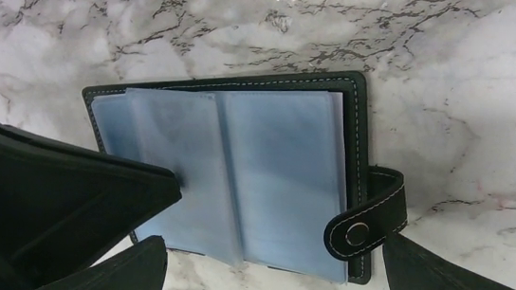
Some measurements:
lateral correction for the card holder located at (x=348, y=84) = right
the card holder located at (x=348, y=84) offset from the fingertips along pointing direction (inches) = 2
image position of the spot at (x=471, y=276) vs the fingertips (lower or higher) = lower
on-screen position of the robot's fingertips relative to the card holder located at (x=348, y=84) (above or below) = below
